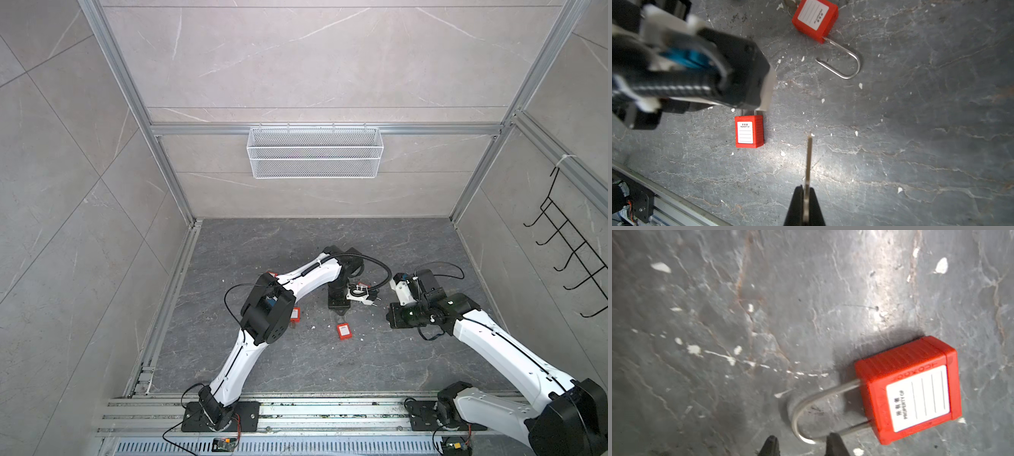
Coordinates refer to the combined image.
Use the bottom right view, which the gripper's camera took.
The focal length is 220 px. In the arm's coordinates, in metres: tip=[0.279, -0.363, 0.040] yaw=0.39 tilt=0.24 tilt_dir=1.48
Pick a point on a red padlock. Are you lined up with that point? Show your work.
Red padlock: pixel (909, 389)
Going straight down, the gripper lands at: (794, 407)
Error right in the image ≈ 0.054 m
Error up in the image ≈ 0.018 m
Image right, in the arm's axes = (cos(yaw), sin(yaw)) = (cos(0.39), sin(0.39)) = (0.925, 0.380)
Image up, in the arm's axes = (-sin(yaw), cos(yaw)) = (-0.380, 0.925)
Move = error right × image right + error up × image up = 0.054 × (0.925, 0.380) + 0.018 × (-0.380, 0.925) = (0.043, 0.037) m
Goal = tip + move = (0.279, -0.363) + (0.043, 0.037) = (0.322, -0.326) m
Distance to move = √(0.043² + 0.037²) = 0.057 m
Lined up (within 0.02 m)? 0.057 ≥ 0.02, so no
